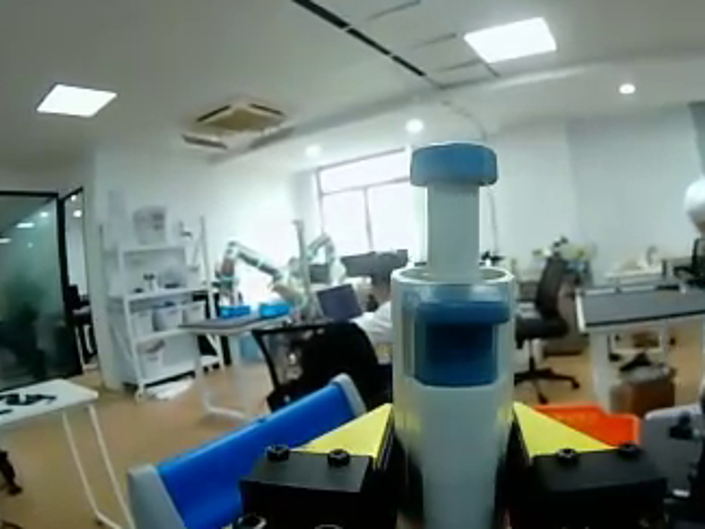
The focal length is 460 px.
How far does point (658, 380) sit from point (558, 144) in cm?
368.9

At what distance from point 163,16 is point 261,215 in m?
4.06

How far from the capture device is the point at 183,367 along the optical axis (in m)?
4.68

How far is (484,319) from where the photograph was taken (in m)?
0.07

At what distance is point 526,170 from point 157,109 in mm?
4176

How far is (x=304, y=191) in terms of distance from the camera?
260.13 inches

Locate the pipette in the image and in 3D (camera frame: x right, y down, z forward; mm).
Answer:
(454, 408), at (17, 25, 74)

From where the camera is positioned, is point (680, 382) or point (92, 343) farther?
point (92, 343)

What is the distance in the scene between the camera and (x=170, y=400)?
3994 mm

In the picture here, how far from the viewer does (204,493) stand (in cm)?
33.2

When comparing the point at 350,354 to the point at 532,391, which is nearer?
the point at 350,354

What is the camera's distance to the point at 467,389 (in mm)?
74

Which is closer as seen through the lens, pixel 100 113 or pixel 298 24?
pixel 298 24

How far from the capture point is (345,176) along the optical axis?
20.687 feet

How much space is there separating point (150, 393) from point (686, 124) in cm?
656.6

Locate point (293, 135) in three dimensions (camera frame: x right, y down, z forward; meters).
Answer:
(-0.677, -1.398, 4.925)

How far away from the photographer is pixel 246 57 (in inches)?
120.00

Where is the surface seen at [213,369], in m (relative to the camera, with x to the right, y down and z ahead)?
(-1.636, 1.206, 5.087)
